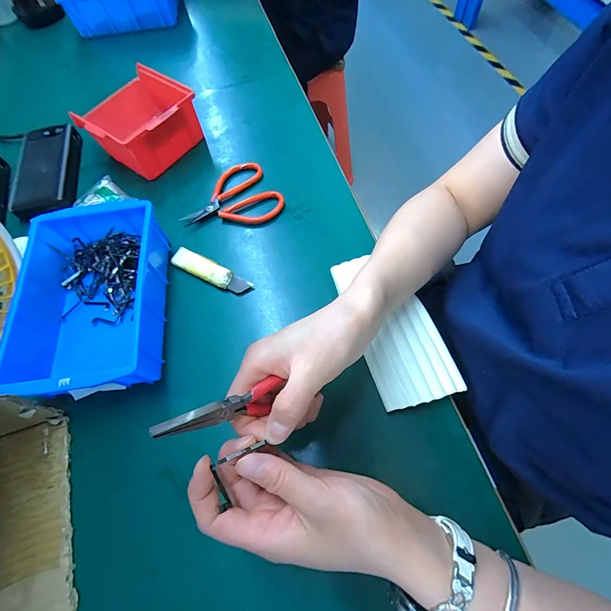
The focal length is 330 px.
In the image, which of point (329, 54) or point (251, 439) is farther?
point (329, 54)

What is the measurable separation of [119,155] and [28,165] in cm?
12.6

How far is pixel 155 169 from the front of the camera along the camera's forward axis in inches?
18.22

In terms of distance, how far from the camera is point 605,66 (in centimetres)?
20.7

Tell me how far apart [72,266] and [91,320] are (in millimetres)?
80

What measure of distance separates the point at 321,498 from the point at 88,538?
0.236m

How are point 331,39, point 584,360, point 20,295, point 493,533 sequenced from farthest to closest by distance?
point 331,39
point 20,295
point 493,533
point 584,360

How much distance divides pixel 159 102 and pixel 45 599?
599 mm

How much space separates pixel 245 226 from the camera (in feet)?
1.397

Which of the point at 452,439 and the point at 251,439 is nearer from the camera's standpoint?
the point at 251,439

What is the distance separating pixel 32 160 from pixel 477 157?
57.5 centimetres

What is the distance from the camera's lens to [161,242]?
408mm

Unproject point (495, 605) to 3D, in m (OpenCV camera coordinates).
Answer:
(0.117, 0.185, 0.204)

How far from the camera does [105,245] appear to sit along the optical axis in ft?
1.289

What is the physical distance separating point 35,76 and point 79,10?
16.9 cm

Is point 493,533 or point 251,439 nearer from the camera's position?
point 251,439

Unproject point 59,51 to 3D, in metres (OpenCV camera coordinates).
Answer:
(-0.494, -0.509, 0.665)

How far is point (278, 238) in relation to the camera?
1.349 ft

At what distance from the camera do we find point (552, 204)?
0.240 metres

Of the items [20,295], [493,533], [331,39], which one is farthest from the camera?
[331,39]

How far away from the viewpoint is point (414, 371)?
1.041 feet

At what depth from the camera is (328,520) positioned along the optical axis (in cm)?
19.3

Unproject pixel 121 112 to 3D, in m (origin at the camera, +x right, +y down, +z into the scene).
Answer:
(-0.279, -0.292, 0.502)
